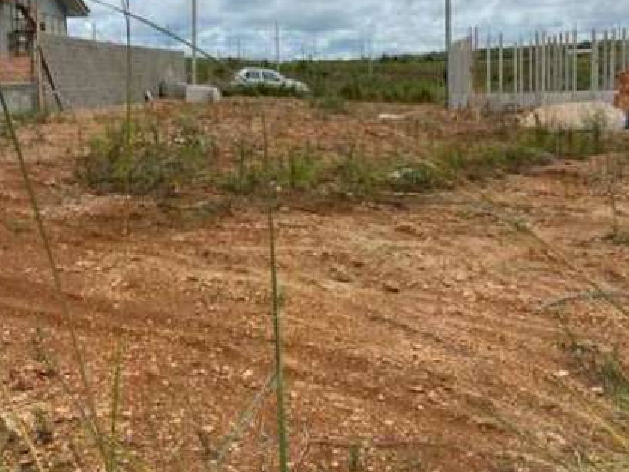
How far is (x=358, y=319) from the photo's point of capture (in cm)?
355

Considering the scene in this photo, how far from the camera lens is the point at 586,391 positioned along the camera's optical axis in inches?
112

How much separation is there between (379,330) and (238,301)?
65 cm

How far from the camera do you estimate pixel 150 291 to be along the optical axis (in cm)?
375

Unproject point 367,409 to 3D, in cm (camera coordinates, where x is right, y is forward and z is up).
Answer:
(17, 268, -55)

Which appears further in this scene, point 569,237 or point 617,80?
point 617,80

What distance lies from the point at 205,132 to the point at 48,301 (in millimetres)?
6372

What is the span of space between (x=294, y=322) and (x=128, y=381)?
86cm

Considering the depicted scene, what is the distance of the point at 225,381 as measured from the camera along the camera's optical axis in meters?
2.85

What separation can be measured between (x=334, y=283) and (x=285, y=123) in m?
8.59

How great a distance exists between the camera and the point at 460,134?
37.5ft

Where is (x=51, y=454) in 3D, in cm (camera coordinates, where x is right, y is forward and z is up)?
(-72, 225, -59)

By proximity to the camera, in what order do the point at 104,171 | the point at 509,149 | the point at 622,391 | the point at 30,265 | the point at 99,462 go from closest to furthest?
the point at 99,462, the point at 622,391, the point at 30,265, the point at 104,171, the point at 509,149

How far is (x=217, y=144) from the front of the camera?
8.69 metres

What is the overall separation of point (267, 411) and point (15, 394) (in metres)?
0.79

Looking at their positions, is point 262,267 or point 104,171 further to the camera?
point 104,171

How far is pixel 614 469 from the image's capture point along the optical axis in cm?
165

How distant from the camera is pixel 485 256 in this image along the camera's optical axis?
4.65m

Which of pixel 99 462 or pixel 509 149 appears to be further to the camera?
pixel 509 149

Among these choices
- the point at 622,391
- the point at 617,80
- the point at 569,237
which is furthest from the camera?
the point at 617,80

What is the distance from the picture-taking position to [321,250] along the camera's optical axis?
461cm

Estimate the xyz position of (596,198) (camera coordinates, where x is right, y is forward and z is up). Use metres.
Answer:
(2.19, 6.52, 0.29)

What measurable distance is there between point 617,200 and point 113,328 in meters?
4.56
